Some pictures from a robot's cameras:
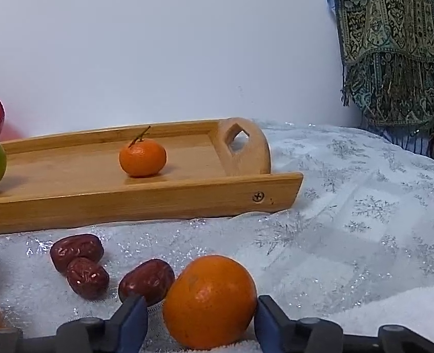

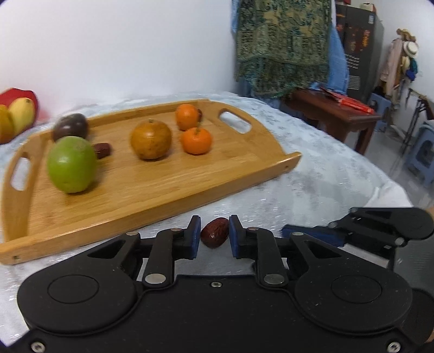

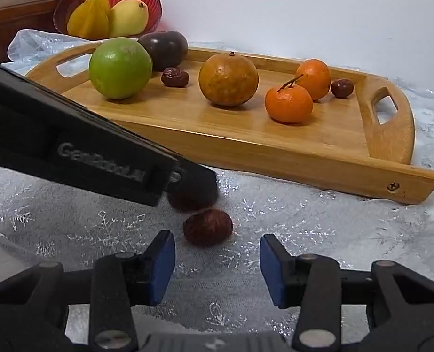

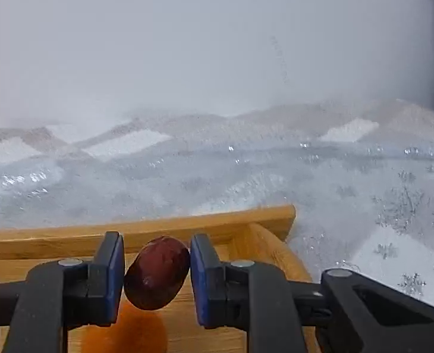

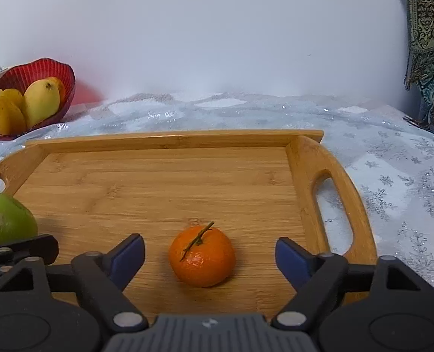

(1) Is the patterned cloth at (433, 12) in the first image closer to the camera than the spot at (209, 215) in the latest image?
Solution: No.
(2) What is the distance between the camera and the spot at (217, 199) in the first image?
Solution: ~10.0 inches.
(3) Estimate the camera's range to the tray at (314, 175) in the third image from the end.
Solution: ~8.6 inches.
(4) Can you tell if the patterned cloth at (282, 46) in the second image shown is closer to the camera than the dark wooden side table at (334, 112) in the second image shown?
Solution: No.
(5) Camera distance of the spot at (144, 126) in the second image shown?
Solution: ~8.9 inches.
